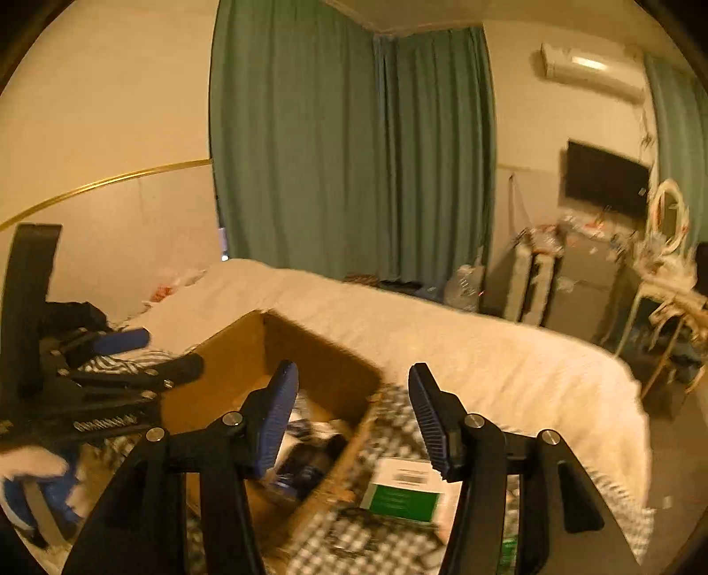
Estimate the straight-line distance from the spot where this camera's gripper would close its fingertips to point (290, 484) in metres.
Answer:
0.224

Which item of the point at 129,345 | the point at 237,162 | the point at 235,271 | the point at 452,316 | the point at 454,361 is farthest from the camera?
the point at 237,162

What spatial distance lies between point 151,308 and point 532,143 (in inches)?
91.14

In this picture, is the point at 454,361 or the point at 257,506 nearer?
the point at 257,506

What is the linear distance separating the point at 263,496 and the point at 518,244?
6.053 feet

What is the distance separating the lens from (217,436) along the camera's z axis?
71 millimetres

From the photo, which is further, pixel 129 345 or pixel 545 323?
pixel 545 323

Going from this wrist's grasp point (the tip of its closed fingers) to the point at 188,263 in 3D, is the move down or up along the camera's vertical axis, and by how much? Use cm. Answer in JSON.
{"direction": "up", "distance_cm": 16.7}

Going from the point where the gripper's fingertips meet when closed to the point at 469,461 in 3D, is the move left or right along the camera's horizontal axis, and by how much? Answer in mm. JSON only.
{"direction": "right", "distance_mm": 34}

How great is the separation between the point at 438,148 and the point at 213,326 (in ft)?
6.863

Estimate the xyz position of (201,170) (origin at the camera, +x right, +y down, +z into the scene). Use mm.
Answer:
(-619, -509, 897)

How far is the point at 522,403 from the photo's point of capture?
0.350 meters

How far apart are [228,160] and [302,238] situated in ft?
2.069

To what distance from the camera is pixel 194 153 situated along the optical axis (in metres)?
0.848

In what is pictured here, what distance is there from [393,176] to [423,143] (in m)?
0.390

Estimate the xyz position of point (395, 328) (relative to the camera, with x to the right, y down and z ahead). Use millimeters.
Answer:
(85, 67, 555)

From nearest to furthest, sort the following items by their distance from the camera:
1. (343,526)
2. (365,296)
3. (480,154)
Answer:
(343,526) → (365,296) → (480,154)

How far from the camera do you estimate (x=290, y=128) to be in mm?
1233

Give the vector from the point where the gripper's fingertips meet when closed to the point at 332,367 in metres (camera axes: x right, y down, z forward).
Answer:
(-0.031, 0.064, 0.246)

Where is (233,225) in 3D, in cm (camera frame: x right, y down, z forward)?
(-55.7, -32.6, 114.7)

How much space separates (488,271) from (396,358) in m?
1.888

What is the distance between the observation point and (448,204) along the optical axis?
2.056m

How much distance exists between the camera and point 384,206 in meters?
2.241

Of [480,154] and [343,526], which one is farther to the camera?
[480,154]

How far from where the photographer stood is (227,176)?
1.040 meters

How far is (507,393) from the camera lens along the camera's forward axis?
376 millimetres

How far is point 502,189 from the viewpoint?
5.655 feet
